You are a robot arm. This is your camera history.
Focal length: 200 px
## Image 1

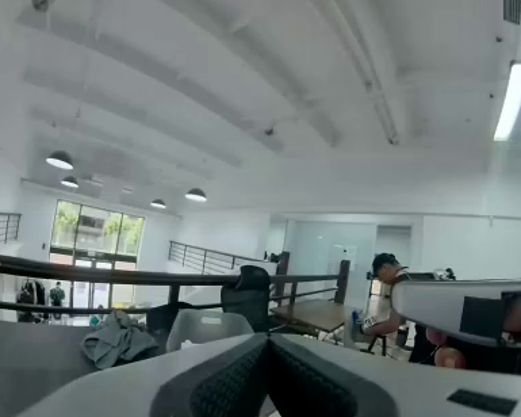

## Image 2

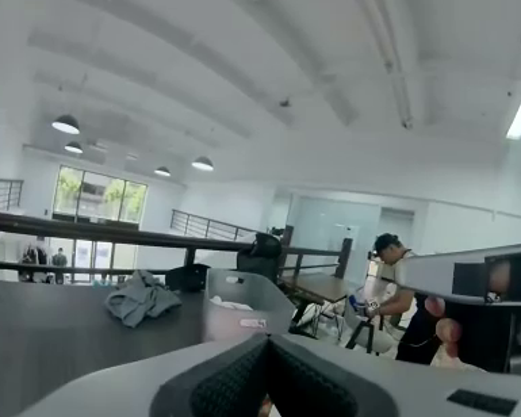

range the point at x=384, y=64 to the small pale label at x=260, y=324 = 3.03 m
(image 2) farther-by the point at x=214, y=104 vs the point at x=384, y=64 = 2.50 m
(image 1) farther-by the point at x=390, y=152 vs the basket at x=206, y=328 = 2.88 m
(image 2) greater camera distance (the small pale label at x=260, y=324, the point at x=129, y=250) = the point at x=129, y=250
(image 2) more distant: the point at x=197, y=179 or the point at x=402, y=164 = the point at x=197, y=179
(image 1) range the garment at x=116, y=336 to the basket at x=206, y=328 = 0.35 m
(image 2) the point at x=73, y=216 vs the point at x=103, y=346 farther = the point at x=73, y=216
